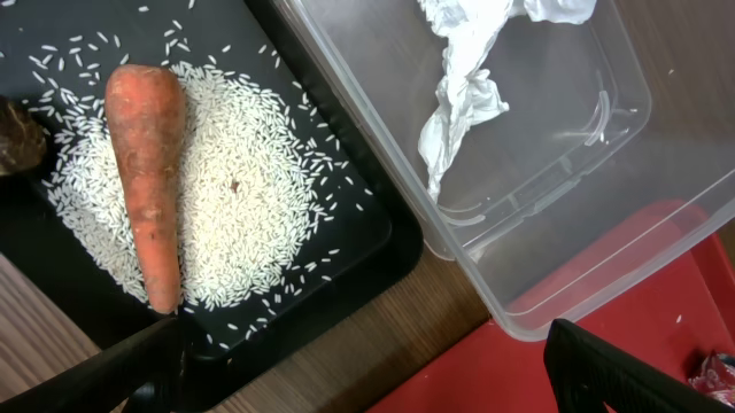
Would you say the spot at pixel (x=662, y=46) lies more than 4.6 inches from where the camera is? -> Yep
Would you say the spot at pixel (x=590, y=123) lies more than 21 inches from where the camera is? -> Nope
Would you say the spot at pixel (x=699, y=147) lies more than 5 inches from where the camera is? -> Yep
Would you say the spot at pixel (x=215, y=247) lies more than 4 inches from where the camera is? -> Yep
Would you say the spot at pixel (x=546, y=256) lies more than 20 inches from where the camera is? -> Nope
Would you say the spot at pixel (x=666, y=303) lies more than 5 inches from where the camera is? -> Yep
